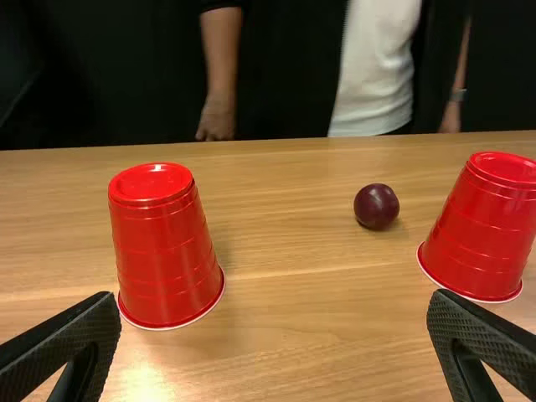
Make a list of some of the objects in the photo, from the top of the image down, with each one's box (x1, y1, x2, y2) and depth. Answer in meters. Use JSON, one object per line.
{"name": "red plastic cup", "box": [417, 152, 536, 302], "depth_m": 0.284}
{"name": "red plastic cup", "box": [108, 162, 224, 330], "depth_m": 0.253}
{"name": "dark purple ball", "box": [353, 183, 399, 230], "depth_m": 0.363}

